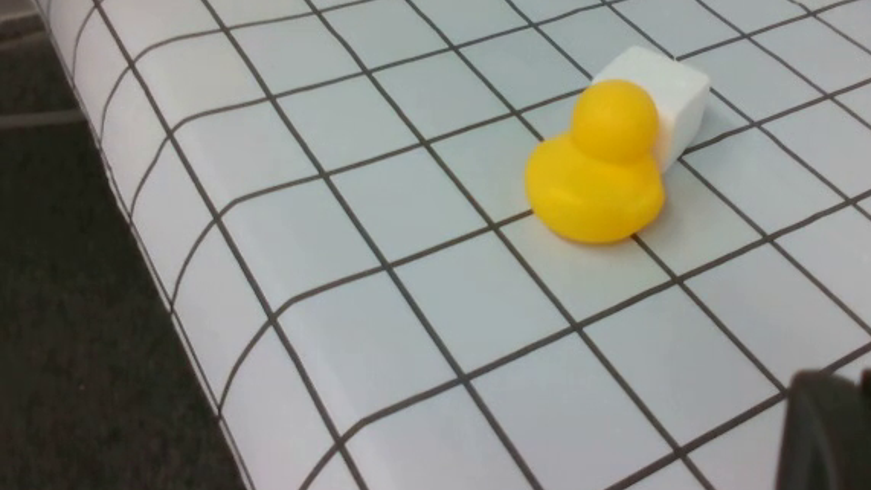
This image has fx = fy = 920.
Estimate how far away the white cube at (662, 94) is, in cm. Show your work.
Real size ≈ 3.9 cm
Edges: (626, 50), (695, 136)
Apparent size = √((695 - 626)² + (136 - 50)²) = 110 px
Depth = focal length × real size / apparent size = 920 × 3.9 / 110 = 32.6 cm
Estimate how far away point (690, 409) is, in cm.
25.8
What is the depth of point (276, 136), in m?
0.323
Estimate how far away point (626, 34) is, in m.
0.389
